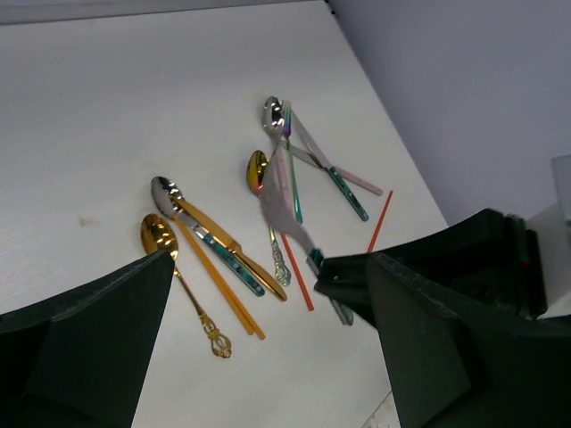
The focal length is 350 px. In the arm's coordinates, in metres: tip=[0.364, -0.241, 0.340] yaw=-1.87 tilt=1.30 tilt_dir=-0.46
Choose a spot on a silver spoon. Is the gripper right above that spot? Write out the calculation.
Silver spoon: at (164, 190)
Spot straight below the gripper: (136, 318)
Gap right in the image ≈ 0.004 m
Gap up in the image ≈ 0.152 m
Image right, in the arm's axes = (cos(yaw), sin(yaw)) = (cos(-1.87), sin(-1.87)) = (-0.295, -0.956)
Image up, in the arm's axes = (-sin(yaw), cos(yaw)) = (0.956, -0.295)
Move = gap right · image right + gap up · image up = 0.004 · (-0.295, -0.956) + 0.152 · (0.956, -0.295) = (0.144, -0.049) m
Goal = tip + move = (0.364, -0.241) + (0.144, -0.049) = (0.508, -0.290) m
Distance to move = √(0.144² + (-0.049)²) = 0.152 m
Lined up (within 0.02 m)? 0.152 ≥ 0.02, so no
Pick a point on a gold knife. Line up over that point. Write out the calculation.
Gold knife: at (234, 251)
Spot straight below the gripper: (136, 318)
Gap right in the image ≈ 0.111 m
Gap up in the image ≈ 0.095 m
Image right, in the arm's axes = (cos(yaw), sin(yaw)) = (cos(-1.87), sin(-1.87)) = (-0.295, -0.956)
Image up, in the arm's axes = (-sin(yaw), cos(yaw)) = (0.956, -0.295)
Move = gap right · image right + gap up · image up = 0.111 · (-0.295, -0.956) + 0.095 · (0.956, -0.295) = (0.058, -0.134) m
Goal = tip + move = (0.364, -0.241) + (0.058, -0.134) = (0.422, -0.375) m
Distance to move = √(0.058² + (-0.134)²) = 0.146 m
Lined up to begin with (within 0.02 m)? 0.146 ≥ 0.02, so no
